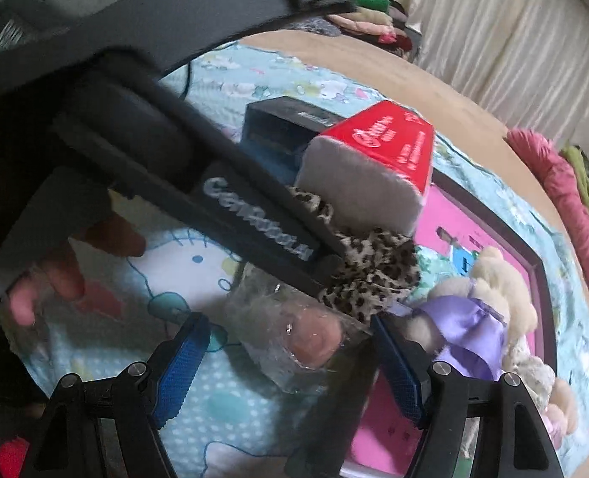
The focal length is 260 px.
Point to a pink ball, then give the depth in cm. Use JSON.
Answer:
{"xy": [301, 337], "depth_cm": 10.6}

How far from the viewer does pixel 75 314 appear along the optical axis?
0.114 m

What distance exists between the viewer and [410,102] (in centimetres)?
54.7

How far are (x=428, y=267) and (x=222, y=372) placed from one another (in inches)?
5.68

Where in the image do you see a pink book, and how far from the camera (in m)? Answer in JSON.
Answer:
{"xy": [488, 231], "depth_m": 0.266}

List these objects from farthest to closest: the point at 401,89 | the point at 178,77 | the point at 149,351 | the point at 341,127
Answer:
the point at 401,89 > the point at 178,77 > the point at 341,127 > the point at 149,351

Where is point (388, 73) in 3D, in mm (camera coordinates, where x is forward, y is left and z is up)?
(731, -322, 573)

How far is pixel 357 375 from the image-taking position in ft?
0.429

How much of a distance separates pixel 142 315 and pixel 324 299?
0.109 metres

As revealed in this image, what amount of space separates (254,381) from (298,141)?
0.552 ft

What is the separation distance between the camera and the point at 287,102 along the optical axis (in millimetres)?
222

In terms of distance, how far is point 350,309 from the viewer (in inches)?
5.51

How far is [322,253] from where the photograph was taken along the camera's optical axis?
0.076m

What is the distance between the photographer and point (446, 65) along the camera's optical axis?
1.843m

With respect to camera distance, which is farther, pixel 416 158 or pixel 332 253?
pixel 416 158

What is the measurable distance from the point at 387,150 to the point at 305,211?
10.3 cm

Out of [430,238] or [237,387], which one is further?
[430,238]

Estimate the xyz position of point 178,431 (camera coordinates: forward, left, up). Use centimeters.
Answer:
(9.8, 6.0, -9.9)

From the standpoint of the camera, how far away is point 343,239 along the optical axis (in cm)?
14.9
